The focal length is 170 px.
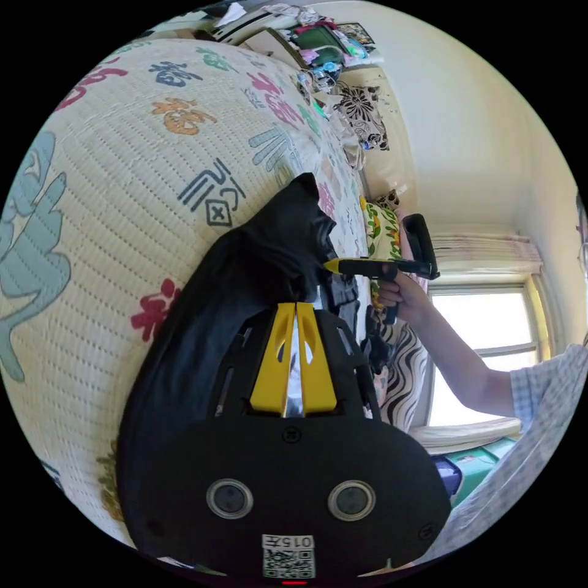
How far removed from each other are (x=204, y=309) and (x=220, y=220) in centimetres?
8.7

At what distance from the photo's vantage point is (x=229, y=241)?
0.155 metres

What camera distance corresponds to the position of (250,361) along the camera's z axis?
0.256 ft

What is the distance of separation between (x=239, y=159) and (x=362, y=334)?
2.659 ft

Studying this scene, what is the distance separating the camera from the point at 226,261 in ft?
0.523

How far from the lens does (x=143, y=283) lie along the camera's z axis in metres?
0.092

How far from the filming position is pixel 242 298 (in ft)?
0.580

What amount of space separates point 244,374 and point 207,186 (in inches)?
6.59

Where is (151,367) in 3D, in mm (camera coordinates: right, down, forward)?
(-105, 48, 93)

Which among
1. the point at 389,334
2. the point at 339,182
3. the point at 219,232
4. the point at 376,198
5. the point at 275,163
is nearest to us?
the point at 219,232

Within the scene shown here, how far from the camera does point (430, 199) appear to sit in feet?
4.836

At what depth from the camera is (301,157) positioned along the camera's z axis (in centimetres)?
30.9

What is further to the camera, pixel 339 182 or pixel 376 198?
pixel 376 198

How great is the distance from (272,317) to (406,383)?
1140 millimetres

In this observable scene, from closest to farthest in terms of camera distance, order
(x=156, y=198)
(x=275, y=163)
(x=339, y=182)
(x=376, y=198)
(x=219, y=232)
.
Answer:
(x=156, y=198), (x=219, y=232), (x=275, y=163), (x=339, y=182), (x=376, y=198)

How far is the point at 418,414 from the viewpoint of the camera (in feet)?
3.536

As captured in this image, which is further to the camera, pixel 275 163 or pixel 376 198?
pixel 376 198

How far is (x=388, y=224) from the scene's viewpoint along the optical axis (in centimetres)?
130.1

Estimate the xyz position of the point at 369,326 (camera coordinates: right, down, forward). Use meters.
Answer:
(0.398, 0.141, 0.899)

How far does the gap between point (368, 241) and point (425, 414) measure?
1556 millimetres

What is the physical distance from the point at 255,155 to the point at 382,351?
0.969 m

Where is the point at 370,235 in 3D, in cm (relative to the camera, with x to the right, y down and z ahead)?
(56.1, -49.9, 119.6)

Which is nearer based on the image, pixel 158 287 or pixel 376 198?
pixel 158 287
